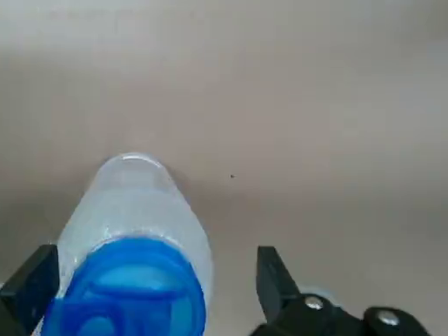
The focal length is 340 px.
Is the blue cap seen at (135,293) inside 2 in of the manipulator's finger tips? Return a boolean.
true
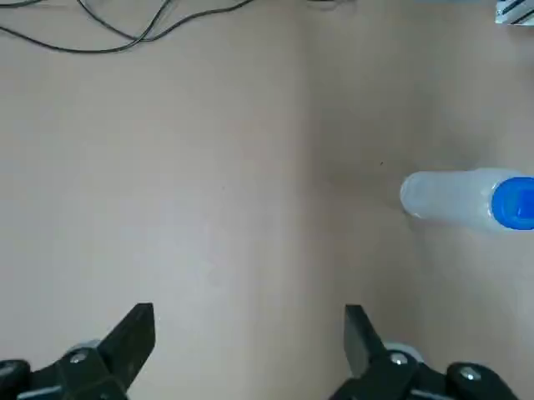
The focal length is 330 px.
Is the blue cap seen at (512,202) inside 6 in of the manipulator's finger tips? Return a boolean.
false
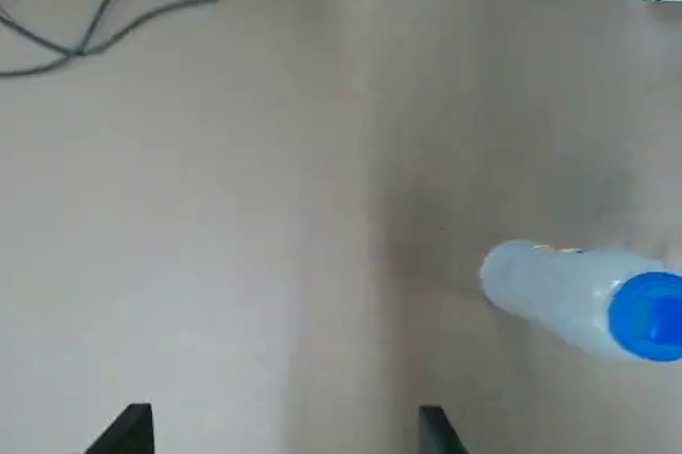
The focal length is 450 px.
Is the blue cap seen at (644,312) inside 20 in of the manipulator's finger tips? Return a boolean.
true
